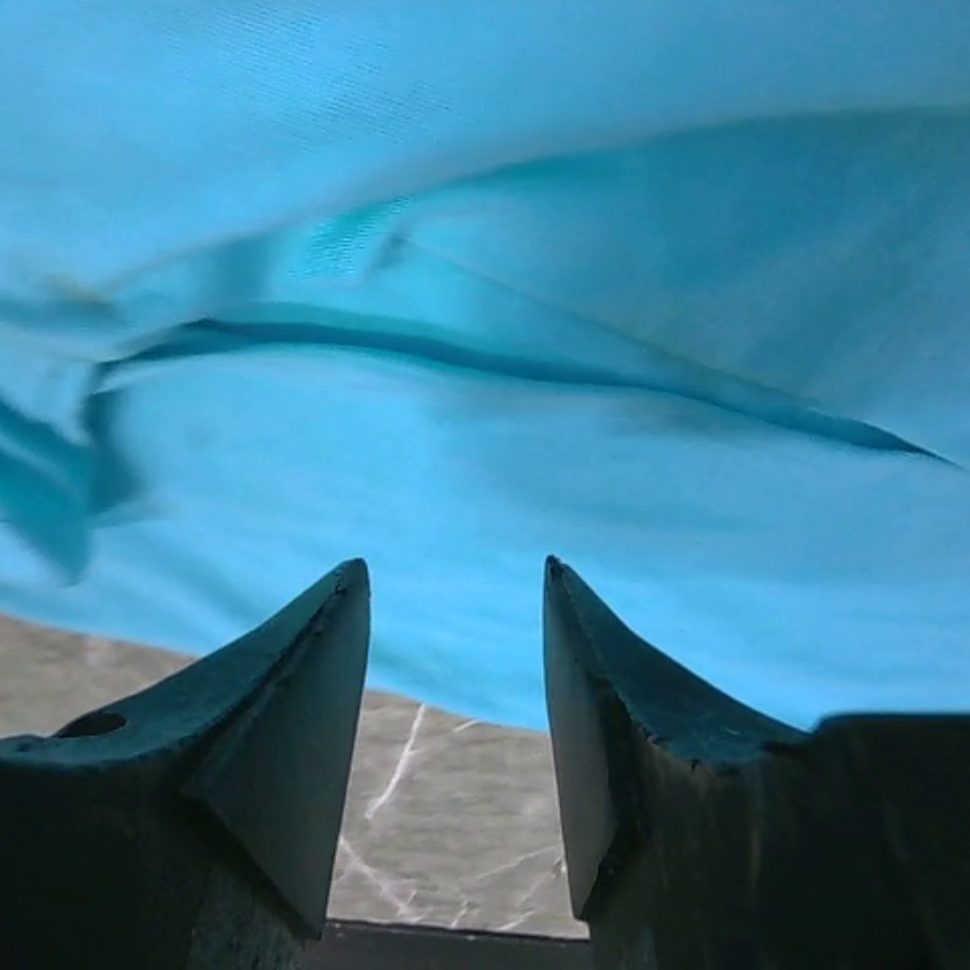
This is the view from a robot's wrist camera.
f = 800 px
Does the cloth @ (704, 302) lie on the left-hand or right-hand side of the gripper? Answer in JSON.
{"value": "right"}
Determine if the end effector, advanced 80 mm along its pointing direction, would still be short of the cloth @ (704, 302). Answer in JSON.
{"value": false}
